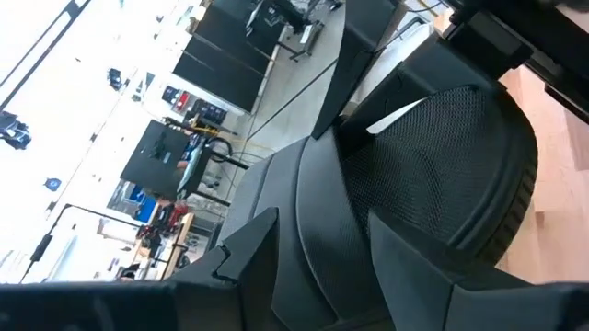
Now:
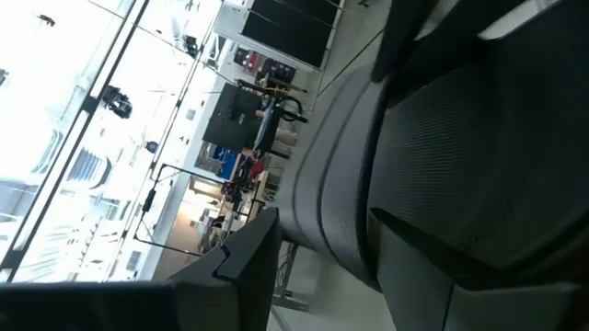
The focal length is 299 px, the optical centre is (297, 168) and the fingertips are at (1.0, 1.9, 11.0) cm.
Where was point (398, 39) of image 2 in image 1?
[339, 98]
